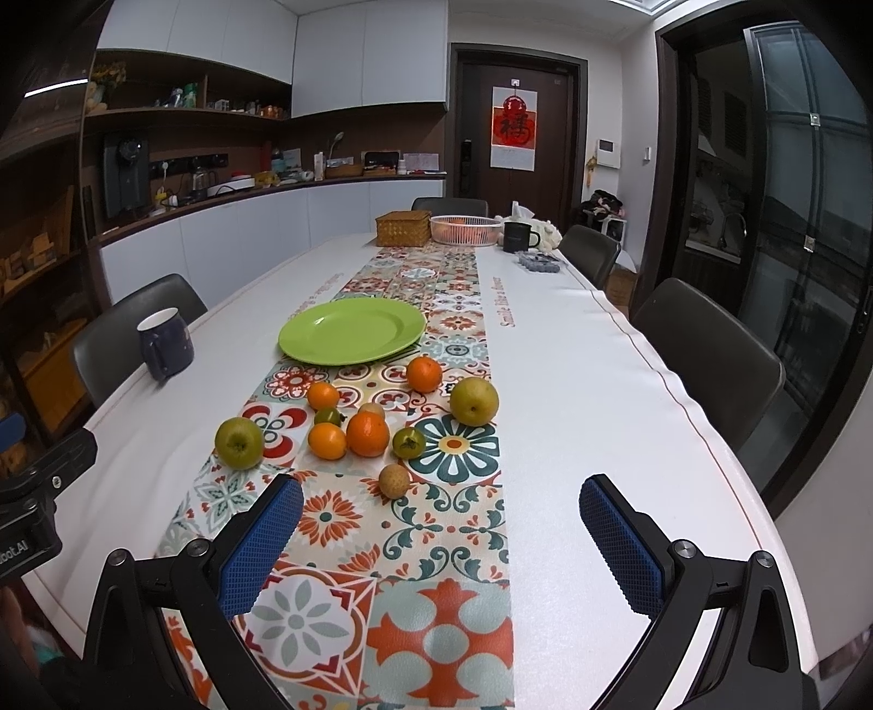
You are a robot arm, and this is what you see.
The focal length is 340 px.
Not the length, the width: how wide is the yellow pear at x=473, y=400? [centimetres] Best guess: 4.8cm.
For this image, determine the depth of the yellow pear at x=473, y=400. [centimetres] Somewhere near 30.9cm.
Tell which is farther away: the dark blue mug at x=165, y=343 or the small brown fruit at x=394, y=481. It would be the dark blue mug.
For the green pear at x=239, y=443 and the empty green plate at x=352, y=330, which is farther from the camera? The empty green plate, it's more distant.
